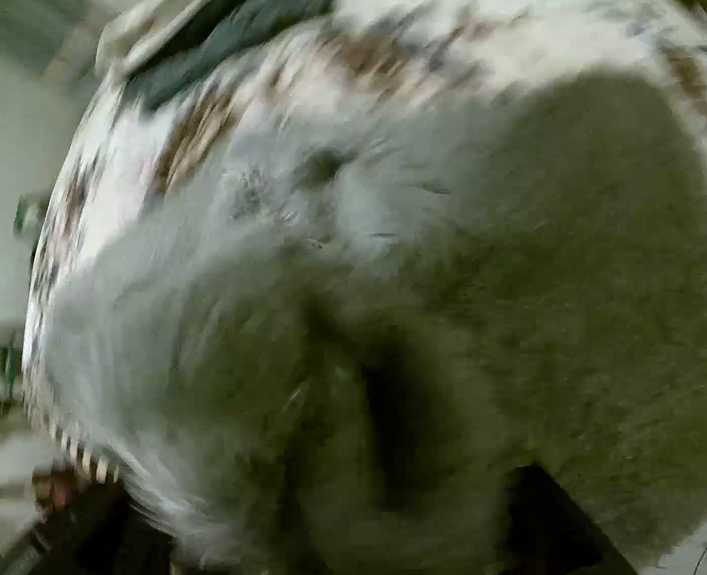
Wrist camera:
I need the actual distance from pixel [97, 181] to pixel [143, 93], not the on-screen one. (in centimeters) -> 11.6 cm
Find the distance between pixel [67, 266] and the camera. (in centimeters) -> 23.0 cm
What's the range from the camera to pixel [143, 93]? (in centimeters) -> 25.3 cm
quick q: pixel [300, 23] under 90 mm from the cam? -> no
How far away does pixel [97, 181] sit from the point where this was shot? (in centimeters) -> 24.2 cm
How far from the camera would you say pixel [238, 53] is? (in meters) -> 0.195 m
